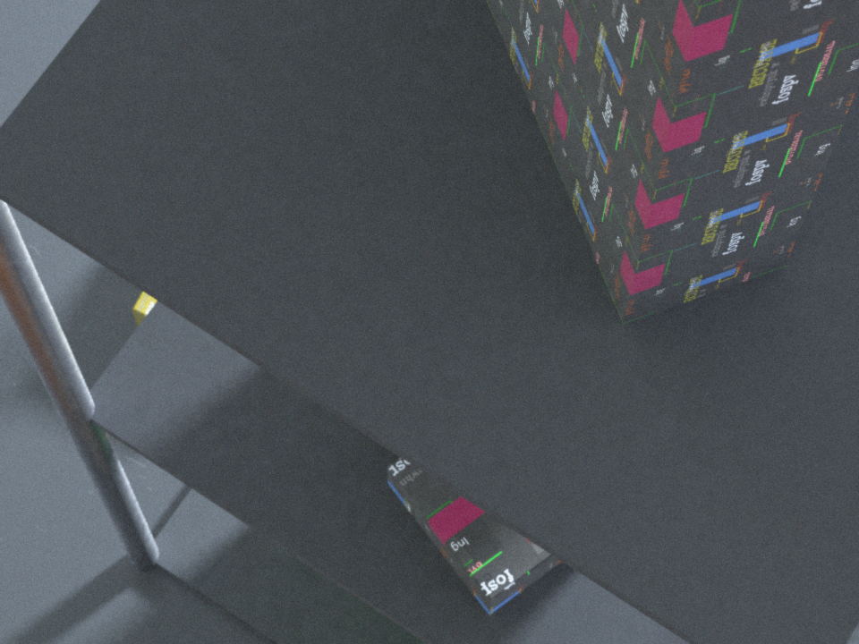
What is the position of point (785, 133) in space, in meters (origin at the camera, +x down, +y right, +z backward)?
(-0.051, 0.095, -0.656)

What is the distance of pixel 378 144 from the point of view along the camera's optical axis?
0.786 m

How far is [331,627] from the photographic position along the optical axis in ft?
4.160

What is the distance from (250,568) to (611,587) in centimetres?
56.1

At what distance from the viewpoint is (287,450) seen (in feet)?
3.366

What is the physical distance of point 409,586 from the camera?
1007 mm

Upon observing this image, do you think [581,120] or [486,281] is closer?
[581,120]

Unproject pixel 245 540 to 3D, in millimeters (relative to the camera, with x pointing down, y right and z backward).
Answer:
(115, -97, -1283)

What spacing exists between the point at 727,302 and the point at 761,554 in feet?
0.267

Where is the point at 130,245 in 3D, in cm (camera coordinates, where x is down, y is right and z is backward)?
(-2.4, -9.5, -77.5)

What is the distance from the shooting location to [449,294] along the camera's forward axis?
0.770m

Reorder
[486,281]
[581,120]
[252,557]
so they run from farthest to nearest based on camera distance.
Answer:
[252,557]
[486,281]
[581,120]

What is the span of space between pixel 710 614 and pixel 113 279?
0.664 m

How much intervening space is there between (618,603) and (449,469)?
0.273 m

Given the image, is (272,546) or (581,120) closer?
(581,120)

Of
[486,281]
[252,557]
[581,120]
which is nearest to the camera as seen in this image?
[581,120]

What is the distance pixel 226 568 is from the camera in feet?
4.193

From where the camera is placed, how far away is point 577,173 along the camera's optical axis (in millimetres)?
754

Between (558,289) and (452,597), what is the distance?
0.879 ft

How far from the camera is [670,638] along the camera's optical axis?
1.000m

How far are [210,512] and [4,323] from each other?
15.9 cm

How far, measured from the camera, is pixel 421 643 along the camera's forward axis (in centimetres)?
126.5

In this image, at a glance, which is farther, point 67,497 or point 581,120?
point 67,497
